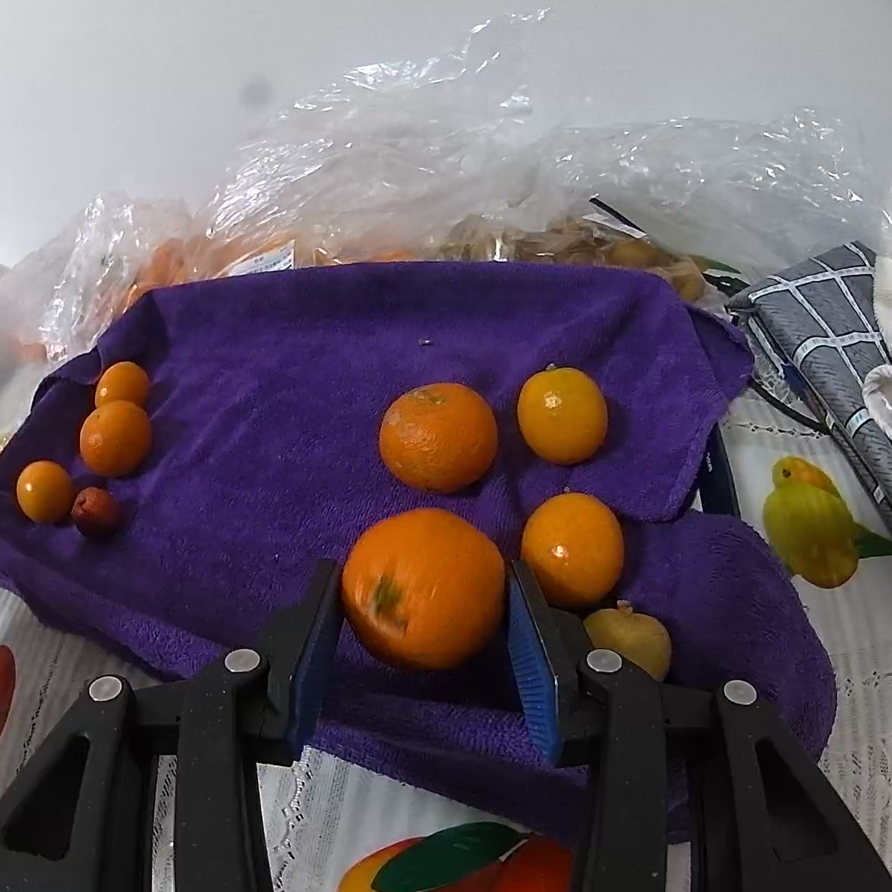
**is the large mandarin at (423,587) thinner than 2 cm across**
No.

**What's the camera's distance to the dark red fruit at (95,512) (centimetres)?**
Around 16.4 cm.

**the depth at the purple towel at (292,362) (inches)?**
Around 9.4 in.

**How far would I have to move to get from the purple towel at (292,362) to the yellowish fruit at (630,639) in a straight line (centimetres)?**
Around 20.6 cm.

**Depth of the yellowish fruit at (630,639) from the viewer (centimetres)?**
Around 10.0 cm.

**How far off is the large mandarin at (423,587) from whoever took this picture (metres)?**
Around 0.095 m.

